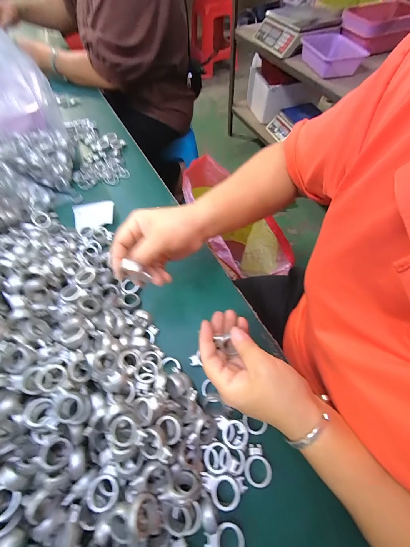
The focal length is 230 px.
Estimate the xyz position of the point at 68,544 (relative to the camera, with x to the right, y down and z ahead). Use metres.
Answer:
(-0.117, 0.233, 0.198)

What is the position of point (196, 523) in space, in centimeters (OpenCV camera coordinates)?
(-0.8, 22.7, 21.0)

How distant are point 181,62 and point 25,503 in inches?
41.53

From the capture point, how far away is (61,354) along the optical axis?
0.257 m

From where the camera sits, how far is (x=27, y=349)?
0.251 m

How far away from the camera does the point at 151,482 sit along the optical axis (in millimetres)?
223

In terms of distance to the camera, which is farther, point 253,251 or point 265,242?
point 253,251

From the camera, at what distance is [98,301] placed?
31.3 cm

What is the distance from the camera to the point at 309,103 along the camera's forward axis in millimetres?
1258

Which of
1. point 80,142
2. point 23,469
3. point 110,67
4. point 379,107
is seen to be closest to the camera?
point 379,107

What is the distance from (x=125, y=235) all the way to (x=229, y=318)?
15.1cm

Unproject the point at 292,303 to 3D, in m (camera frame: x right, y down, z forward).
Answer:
(0.169, 0.058, 0.446)

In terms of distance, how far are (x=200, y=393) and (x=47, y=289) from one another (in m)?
0.236

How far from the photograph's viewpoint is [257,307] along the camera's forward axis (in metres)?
0.456

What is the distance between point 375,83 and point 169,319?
0.323 metres

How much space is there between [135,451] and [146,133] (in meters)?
0.942

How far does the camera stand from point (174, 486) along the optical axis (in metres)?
0.215

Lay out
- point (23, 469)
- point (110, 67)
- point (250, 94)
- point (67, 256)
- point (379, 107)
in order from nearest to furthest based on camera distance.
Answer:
point (379, 107)
point (23, 469)
point (67, 256)
point (110, 67)
point (250, 94)

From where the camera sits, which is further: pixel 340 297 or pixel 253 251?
pixel 253 251

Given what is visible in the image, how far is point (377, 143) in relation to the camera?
188 millimetres

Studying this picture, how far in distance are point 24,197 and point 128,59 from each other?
1.720 feet

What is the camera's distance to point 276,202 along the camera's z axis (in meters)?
0.333

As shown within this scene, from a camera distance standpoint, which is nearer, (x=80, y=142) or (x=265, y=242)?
(x=80, y=142)
